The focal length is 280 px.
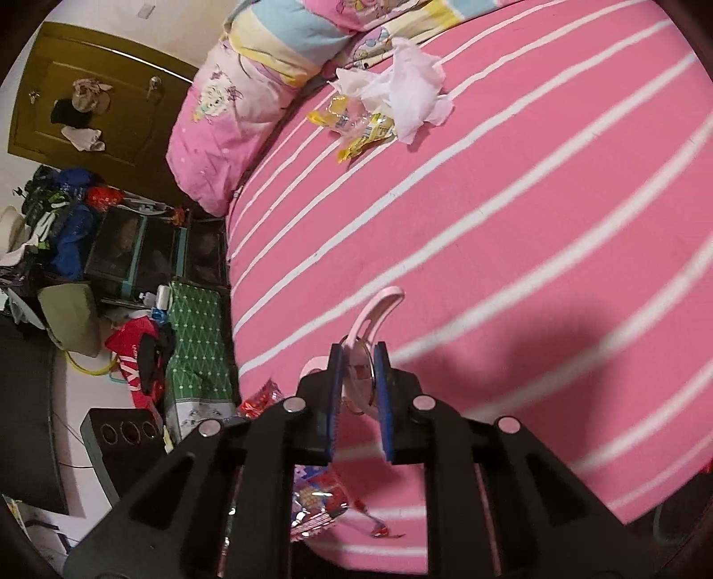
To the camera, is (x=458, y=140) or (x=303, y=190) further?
(x=303, y=190)

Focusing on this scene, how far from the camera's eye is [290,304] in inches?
12.16

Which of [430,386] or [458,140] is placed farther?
[458,140]

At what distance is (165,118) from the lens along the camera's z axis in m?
1.011

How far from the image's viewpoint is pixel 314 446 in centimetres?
6.7

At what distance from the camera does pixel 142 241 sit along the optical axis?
1167 millimetres

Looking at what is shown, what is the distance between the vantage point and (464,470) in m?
0.052

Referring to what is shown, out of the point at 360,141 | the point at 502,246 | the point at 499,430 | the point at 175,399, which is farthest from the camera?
the point at 175,399

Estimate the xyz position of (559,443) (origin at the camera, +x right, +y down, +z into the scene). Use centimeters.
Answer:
(12.9, 10.1, 11.8)

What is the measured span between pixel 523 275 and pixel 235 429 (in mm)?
185

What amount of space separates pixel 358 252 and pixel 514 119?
19.5cm

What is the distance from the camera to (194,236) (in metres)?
1.484

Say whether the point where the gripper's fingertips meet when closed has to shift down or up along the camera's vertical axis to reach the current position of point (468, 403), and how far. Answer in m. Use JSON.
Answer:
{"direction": "down", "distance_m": 0.045}

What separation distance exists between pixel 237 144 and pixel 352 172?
28.2 centimetres

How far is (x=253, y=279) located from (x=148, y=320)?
0.989 meters

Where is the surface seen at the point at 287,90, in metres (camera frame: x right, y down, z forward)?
(-0.121, -0.338, 0.373)

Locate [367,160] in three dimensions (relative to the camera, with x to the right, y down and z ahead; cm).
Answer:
(1.0, -13.7, 27.7)

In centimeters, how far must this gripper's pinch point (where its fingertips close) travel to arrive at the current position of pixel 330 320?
13.9

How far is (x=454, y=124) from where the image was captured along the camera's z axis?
0.216 m

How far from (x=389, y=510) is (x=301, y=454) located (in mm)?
195

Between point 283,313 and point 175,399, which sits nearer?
point 283,313

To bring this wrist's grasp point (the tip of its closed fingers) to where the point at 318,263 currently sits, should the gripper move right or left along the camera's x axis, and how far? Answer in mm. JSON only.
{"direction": "left", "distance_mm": 43}

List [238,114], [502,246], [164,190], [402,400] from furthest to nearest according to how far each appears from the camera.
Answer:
[164,190] → [238,114] → [502,246] → [402,400]

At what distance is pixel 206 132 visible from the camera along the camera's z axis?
1.303 ft

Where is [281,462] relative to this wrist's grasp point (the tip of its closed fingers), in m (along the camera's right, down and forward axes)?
(-0.020, 0.007, -0.073)

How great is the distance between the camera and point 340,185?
295 mm

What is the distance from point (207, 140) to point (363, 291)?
1.422 feet
